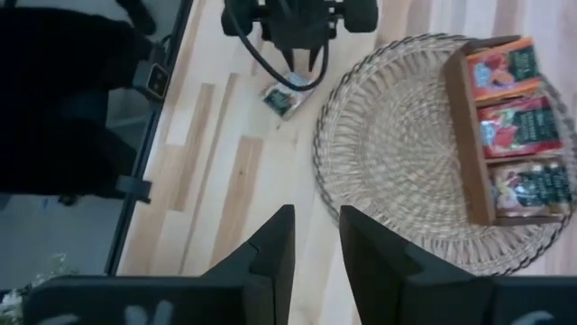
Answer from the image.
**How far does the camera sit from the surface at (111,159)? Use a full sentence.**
The camera sees the surface at (111,159) at a depth of 80.3 centimetres.

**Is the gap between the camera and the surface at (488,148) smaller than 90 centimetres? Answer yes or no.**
Yes.

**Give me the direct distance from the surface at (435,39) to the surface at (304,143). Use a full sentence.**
The distance of the surface at (435,39) from the surface at (304,143) is about 26.4 centimetres.

